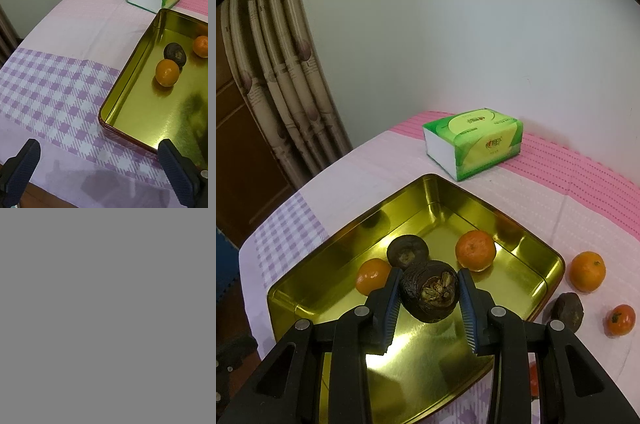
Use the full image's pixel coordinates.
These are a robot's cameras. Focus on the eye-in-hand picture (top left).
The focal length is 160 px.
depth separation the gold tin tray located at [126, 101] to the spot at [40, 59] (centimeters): 5.6
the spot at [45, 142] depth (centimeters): 20.9
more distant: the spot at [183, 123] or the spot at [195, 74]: spot at [195, 74]
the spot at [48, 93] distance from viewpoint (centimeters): 24.3
